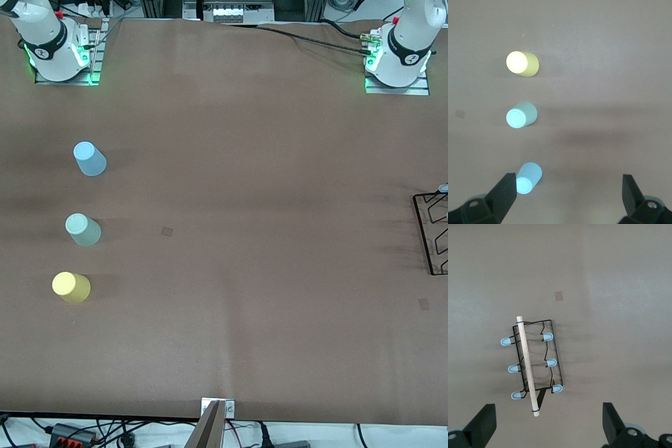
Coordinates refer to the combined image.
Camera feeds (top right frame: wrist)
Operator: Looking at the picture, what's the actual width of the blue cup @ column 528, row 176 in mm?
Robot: 64
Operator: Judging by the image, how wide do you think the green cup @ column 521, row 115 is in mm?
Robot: 65
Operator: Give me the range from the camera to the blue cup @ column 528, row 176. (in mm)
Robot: 533
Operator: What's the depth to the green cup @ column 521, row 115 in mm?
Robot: 482
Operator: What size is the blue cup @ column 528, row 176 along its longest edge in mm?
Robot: 107
